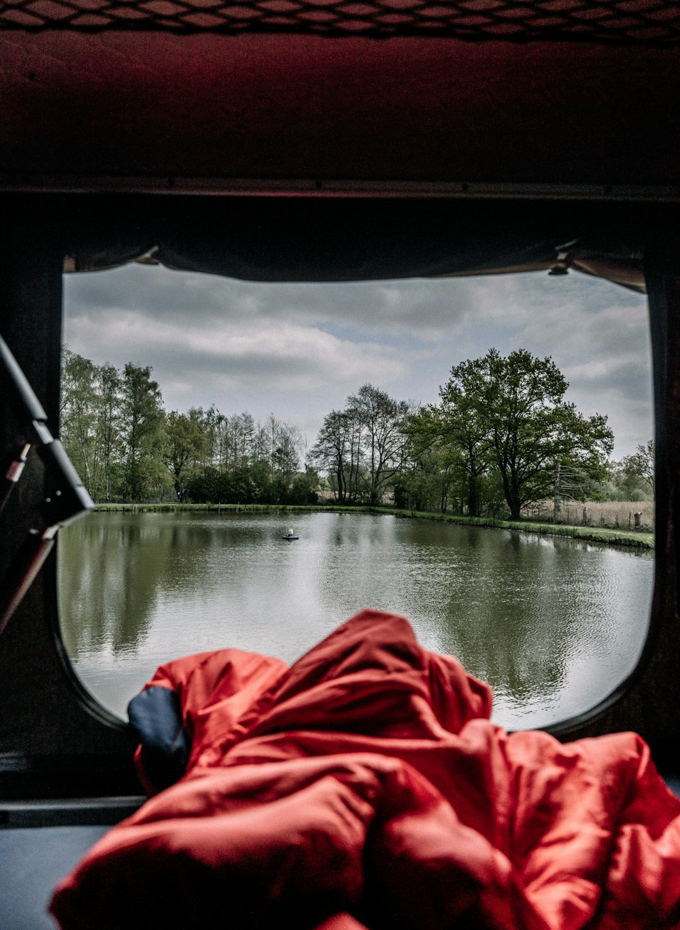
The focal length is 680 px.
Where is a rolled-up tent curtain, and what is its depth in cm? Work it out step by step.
Location: (353, 237)
Endpoints: (56, 232), (642, 242)
Size in pixels = √((642 - 56)² + (242 - 232)²) = 586 px
Physical size ≈ 103.8 cm
Distance = focal length · physical size / size in pixels = 680 · 103.8 / 586 = 120.5 cm
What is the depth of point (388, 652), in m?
0.883
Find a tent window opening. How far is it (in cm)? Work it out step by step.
Location: (361, 474)
Endpoints: (68, 451), (649, 493)
Size in pixels = √((649 - 68)² + (493 - 451)²) = 583 px
Physical size ≈ 105.2 cm
Distance = focal length · physical size / size in pixels = 680 · 105.2 / 583 = 122.7 cm
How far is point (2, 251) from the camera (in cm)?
116.4
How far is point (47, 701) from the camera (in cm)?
114.6
